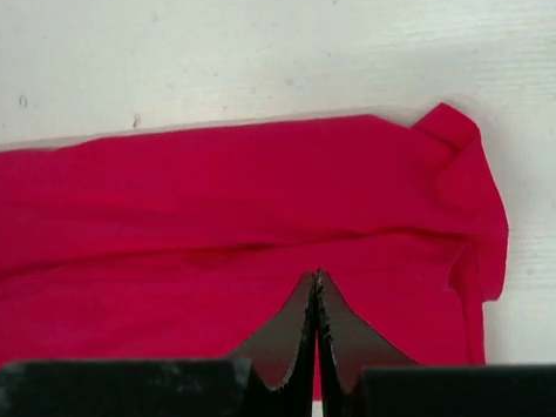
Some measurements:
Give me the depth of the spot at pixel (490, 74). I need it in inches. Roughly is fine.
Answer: About 10 inches.
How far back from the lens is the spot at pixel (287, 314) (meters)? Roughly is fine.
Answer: About 0.11 meters.
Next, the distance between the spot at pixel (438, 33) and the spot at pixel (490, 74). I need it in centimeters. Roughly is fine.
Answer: About 4 centimeters.
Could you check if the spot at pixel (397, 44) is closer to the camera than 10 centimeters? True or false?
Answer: False.
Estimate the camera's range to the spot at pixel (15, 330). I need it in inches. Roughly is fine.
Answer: About 15 inches.
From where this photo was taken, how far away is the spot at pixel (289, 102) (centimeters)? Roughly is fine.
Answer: About 28 centimeters.
